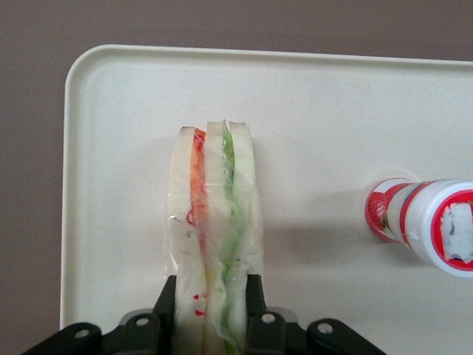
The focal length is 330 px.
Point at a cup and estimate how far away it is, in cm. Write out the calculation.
Pixel: (440, 235)
Edges: (433, 265), (435, 180)
Apparent size = √((435 − 433)² + (265 − 180)²) = 85 px
Physical size ≈ 4.8 cm
Distance from the camera = focal length × physical size / apparent size = 330 × 4.8 / 85 = 18.6 cm
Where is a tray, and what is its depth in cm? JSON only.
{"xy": [327, 99], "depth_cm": 25.7}
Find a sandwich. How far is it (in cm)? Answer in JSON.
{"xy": [212, 234], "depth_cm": 15.6}
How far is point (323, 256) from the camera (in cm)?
25.9
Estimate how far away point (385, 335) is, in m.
0.263
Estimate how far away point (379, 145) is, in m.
0.259
